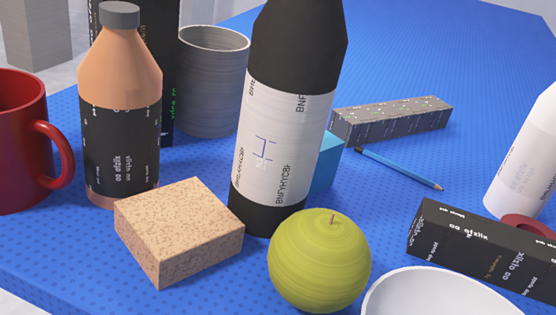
need distance the pencil near (397, 168) to the box near (178, 230)
Spell it out. Twelve inches
Would the pencil near (397, 168) be farther from the viewpoint than the box near (178, 230)? Return a boolean. True
Which of the two, the mug near (28, 144) or the spot at (355, 16), is further from the camera? The spot at (355, 16)
What depth does the camera see the spot at (304, 43) at? Spell it out. Twelve inches
